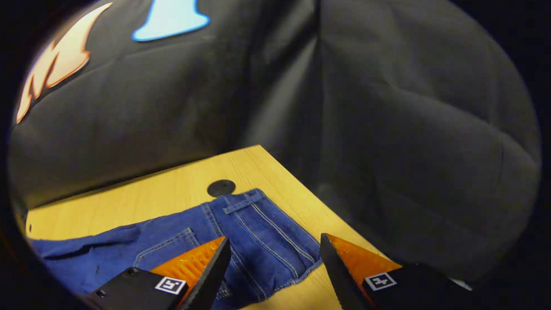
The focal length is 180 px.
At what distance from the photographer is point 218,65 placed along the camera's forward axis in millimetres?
340

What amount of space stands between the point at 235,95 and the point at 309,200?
12.55 inches

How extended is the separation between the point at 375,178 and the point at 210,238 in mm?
543

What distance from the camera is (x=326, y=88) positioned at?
21.39 inches

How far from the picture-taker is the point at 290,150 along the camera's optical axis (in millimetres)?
596

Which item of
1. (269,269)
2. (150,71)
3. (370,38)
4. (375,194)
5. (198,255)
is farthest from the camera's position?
(375,194)

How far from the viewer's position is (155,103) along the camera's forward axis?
0.972ft

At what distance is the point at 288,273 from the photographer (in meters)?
0.142

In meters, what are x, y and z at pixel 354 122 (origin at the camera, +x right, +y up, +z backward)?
(0.254, 0.120, -0.530)

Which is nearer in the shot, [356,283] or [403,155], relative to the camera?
[356,283]

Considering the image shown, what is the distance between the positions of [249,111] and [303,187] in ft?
0.877

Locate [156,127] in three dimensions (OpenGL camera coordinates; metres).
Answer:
(-0.256, 0.071, -0.321)

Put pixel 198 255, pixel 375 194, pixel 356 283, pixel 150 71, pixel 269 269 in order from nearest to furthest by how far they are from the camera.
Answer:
1. pixel 356 283
2. pixel 198 255
3. pixel 269 269
4. pixel 150 71
5. pixel 375 194

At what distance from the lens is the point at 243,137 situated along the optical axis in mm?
484

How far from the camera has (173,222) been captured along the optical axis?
0.668ft

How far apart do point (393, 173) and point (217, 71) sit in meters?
0.586

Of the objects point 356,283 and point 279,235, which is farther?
point 279,235

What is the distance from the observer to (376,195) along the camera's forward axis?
1.770ft

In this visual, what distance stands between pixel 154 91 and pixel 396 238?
34.11 inches

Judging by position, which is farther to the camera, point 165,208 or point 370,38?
point 370,38

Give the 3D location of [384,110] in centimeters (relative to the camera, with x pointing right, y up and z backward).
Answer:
(31.8, 15.2, -44.2)

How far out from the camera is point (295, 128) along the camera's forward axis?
0.569 m

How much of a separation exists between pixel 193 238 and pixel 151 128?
0.281 m
